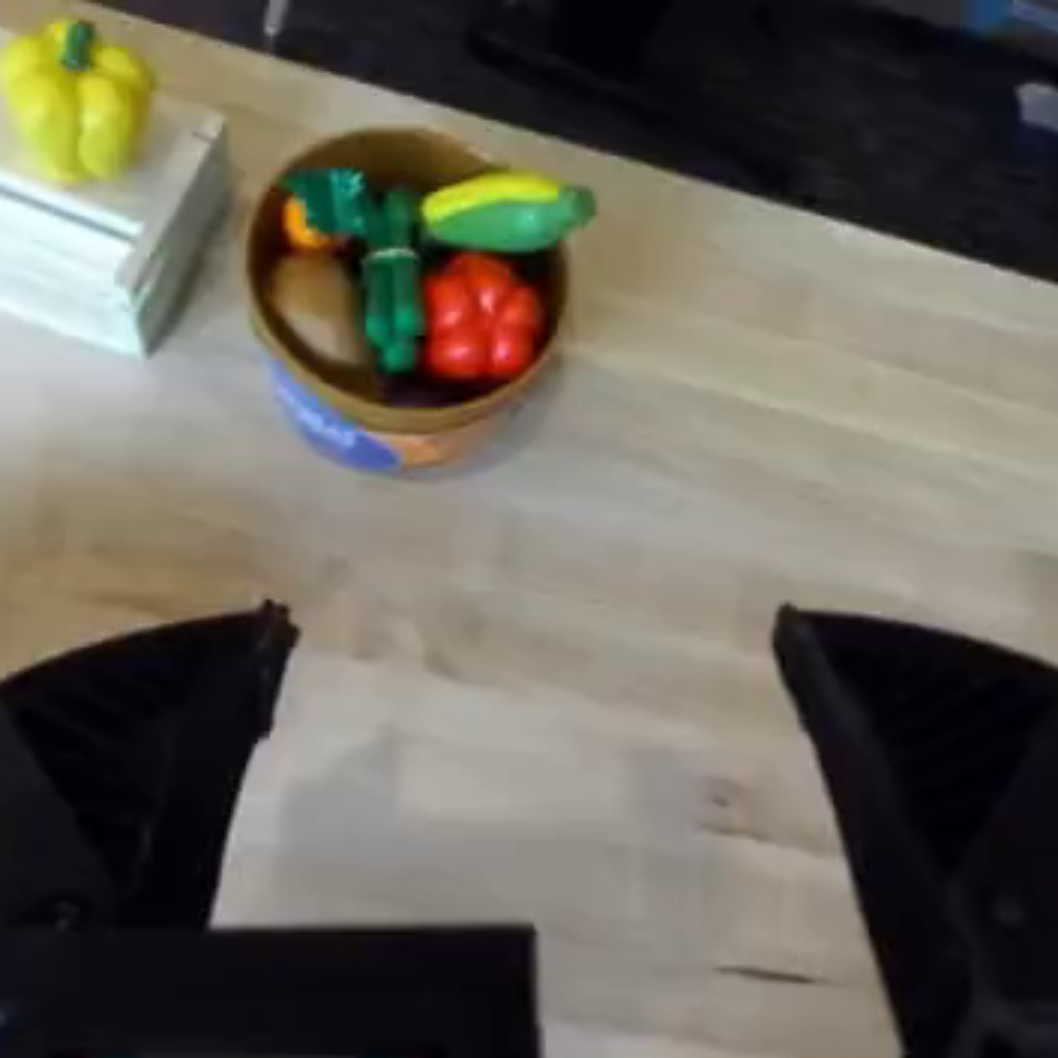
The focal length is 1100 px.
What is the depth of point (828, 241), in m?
0.635
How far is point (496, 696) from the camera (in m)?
0.509
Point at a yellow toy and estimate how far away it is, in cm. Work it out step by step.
Position in the image: (73, 79)
Opposite edges: (16, 130), (147, 70)
Apparent size = √((147 - 16)² + (130 - 70)²) = 144 px
Real size ≈ 5.7 cm
Distance from the camera = focal length · real size / apparent size = 1100 · 5.7 / 144 = 43.5 cm
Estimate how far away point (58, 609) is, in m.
0.478
